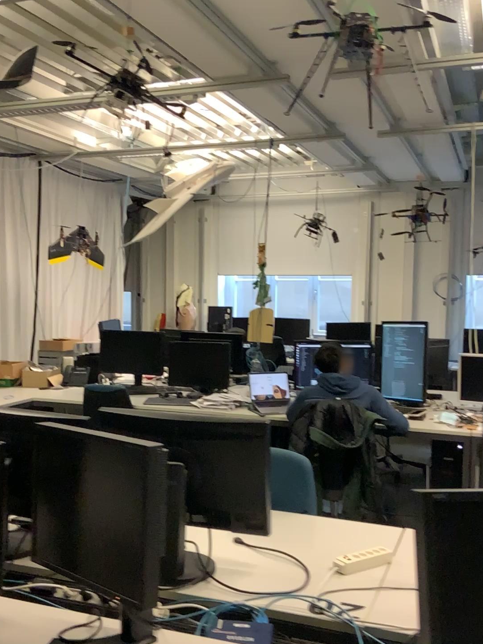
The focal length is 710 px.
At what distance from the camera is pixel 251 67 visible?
411cm

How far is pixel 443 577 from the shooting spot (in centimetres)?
122

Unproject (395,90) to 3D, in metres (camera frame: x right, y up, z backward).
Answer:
(0.94, 1.41, -4.43)

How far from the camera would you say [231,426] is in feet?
6.79

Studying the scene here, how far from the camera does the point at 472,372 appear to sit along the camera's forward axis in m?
4.93

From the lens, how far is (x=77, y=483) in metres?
1.62

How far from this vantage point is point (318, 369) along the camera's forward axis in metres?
4.45

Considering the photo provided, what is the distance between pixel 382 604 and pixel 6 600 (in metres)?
1.01

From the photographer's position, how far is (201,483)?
2.10m

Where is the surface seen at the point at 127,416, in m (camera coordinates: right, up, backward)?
(-0.36, -0.30, -2.24)

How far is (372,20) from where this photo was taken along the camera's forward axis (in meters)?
2.44

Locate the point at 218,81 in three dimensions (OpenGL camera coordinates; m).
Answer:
(-0.14, 1.45, -4.32)

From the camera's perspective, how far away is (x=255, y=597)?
76.4 inches

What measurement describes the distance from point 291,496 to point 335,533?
339mm

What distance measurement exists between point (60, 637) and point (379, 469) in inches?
125
